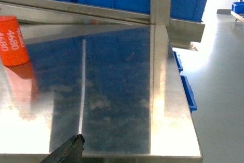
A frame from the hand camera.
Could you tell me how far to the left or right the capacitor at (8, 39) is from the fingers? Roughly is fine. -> Just about 26 centimetres to the left.
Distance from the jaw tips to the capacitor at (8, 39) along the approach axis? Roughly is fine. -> Roughly 29 centimetres ahead of the tips.
